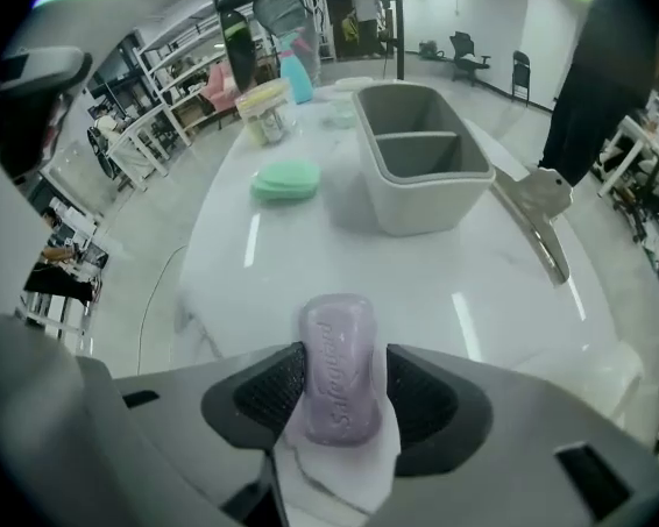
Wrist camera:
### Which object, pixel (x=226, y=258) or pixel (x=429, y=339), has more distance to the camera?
Pixel (x=226, y=258).

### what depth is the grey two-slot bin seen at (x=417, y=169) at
0.141 meters.

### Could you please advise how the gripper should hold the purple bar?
Gently but firmly, by its sides.

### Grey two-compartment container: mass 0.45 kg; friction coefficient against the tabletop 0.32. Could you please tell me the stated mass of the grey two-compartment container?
The stated mass of the grey two-compartment container is 0.45 kg.

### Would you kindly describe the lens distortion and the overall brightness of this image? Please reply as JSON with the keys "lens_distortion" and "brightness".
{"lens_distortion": "strong fisheye", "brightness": "bright"}

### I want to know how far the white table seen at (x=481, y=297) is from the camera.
0.109 meters.

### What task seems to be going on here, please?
The gripper seems to be picking up or moving a purple bar of soap over a white tabletop.

